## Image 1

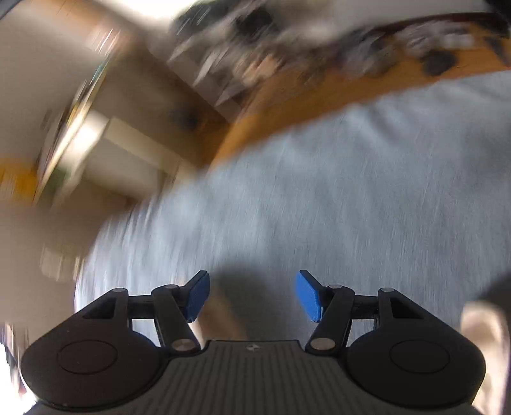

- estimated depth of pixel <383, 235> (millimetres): 239
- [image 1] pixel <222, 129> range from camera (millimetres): 1201
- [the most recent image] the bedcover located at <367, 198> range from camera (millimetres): 259
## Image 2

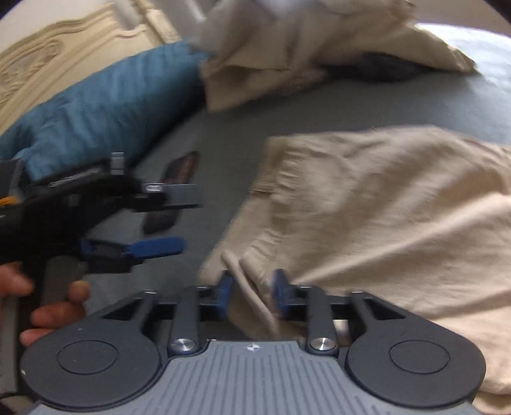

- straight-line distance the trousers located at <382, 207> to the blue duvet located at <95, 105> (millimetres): 634
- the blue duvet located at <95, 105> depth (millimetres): 449
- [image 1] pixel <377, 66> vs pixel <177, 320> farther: pixel <377, 66>
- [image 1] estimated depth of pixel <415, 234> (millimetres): 219
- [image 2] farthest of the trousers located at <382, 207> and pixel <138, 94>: pixel <138, 94>
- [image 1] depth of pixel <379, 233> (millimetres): 242
